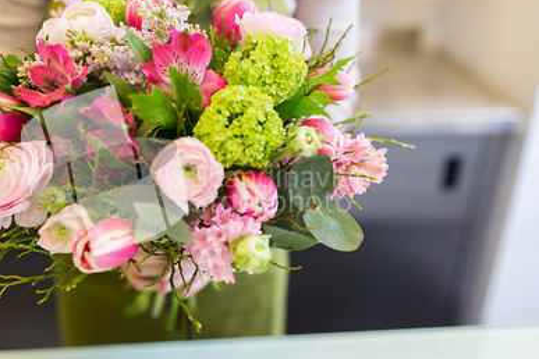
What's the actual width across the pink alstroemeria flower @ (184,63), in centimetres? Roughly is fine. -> About 6 centimetres.
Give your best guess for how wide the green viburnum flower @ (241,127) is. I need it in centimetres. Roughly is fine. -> It's about 6 centimetres across.
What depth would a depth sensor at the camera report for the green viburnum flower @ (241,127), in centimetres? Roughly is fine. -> The depth is 41 centimetres.
